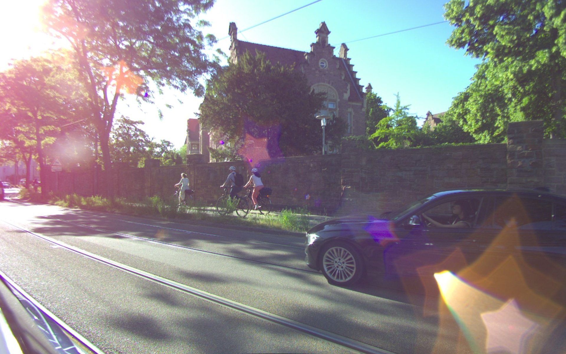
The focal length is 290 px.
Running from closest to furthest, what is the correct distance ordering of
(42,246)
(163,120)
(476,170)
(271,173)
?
(42,246) → (476,170) → (271,173) → (163,120)

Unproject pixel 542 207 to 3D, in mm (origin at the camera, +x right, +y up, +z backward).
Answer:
(3041, -351, -3387)

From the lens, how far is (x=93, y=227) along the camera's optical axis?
34.0 feet

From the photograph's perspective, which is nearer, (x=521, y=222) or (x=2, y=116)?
(x=521, y=222)

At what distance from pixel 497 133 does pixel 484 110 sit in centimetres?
221

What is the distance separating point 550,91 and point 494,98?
14.8 ft

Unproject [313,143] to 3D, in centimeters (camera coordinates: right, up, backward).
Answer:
(268, 244, -2262)

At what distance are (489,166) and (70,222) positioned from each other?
14583mm

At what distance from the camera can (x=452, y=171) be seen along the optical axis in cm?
856

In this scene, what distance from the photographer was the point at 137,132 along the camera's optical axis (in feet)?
144

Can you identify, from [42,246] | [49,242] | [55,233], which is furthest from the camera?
[55,233]

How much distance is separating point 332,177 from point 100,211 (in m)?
12.1

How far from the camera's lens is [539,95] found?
14761 millimetres

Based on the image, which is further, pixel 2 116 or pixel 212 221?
pixel 2 116

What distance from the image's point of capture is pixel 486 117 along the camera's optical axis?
564 inches

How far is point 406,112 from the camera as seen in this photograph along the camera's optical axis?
45604 millimetres

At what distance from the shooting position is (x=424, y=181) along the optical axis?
9006 millimetres

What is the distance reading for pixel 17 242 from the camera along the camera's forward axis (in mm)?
7569

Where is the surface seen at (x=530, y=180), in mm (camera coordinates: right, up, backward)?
(6354, -118, -7414)

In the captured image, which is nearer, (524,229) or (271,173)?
(524,229)

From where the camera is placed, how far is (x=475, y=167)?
8208mm

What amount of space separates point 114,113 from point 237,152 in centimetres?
818

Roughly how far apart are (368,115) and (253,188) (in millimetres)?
70666
